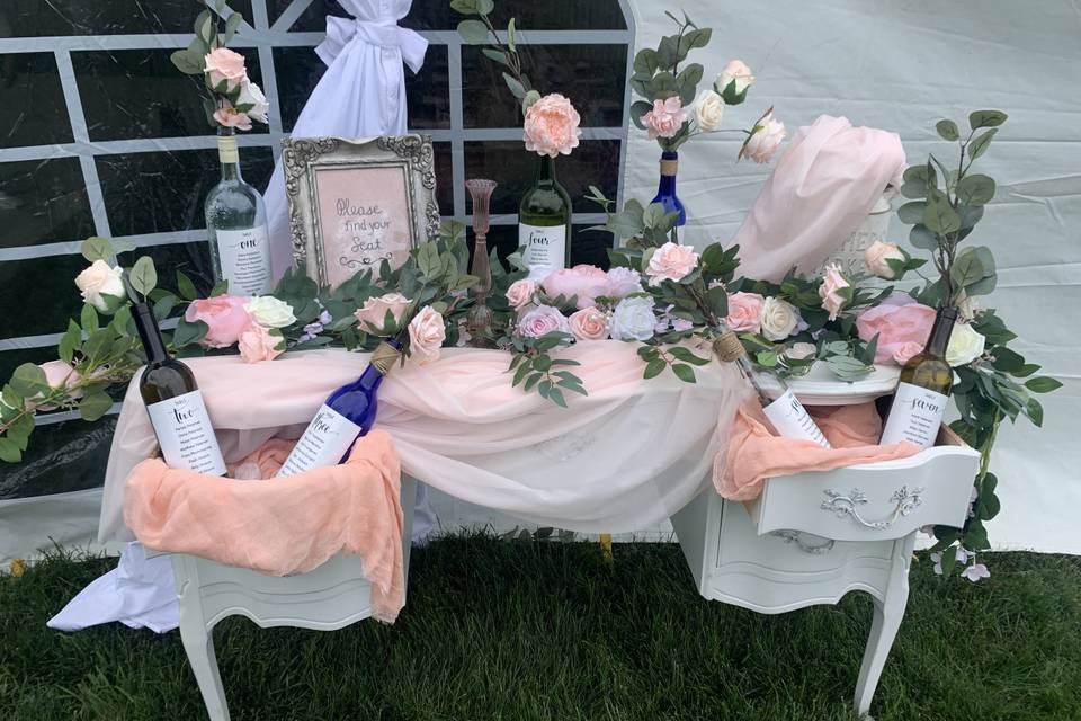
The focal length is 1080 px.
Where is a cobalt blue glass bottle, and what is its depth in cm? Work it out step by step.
Position in the image: (342, 416)
Edge pixels: (294, 474), (400, 344)
Size in the image = √((400 − 294)² + (474 − 344)²) = 168 px
Physical size ≈ 26.8 cm
Distance = focal length × physical size ÷ size in the image = 1080 × 26.8 ÷ 168 = 172.3 cm
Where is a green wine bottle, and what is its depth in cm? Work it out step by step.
Position in the image: (922, 389)
Edge pixels: (905, 439), (950, 308)
Size in the image = √((950 − 905)² + (439 − 308)²) = 139 px
Physical size ≈ 22.7 cm
Distance = focal length × physical size ÷ size in the image = 1080 × 22.7 ÷ 139 = 176.4 cm
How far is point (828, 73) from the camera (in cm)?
230.4
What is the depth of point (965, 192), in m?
1.739
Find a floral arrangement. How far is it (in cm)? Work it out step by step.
Position in the image: (685, 99)
Edge pixels: (634, 56), (777, 148)
Size in the image = √((777 − 634)² + (148 − 56)²) = 170 px
Physical size ≈ 30.4 cm
Distance = focal length × physical size ÷ size in the image = 1080 × 30.4 ÷ 170 = 193.1 cm
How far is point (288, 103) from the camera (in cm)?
227.7
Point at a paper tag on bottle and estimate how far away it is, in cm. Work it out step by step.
Position in the image: (186, 434)
Edge pixels: (164, 400), (212, 474)
Size in the image = √((212 − 164)² + (474 − 400)²) = 88 px
Physical size ≈ 13.7 cm
Distance = focal length × physical size ÷ size in the image = 1080 × 13.7 ÷ 88 = 168.1 cm
